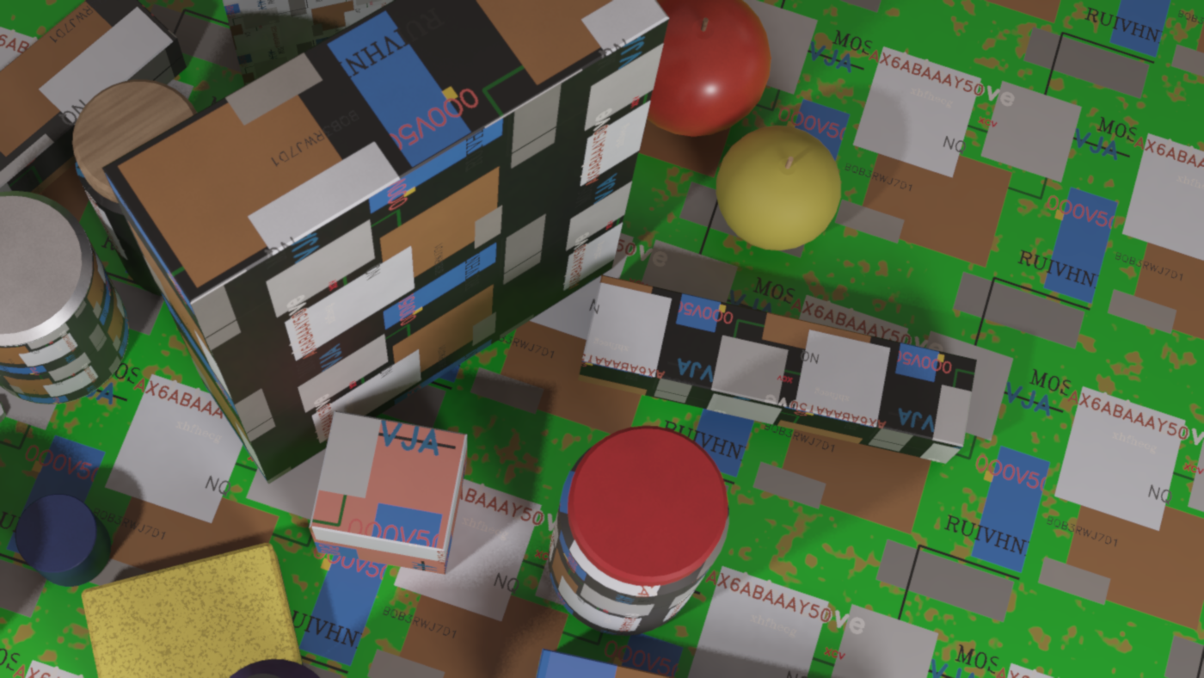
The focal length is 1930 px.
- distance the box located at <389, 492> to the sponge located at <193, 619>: 110 mm
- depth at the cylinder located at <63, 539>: 907 mm
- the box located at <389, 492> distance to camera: 902 mm
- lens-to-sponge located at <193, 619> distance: 907 mm
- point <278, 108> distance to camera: 707 mm
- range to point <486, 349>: 990 mm
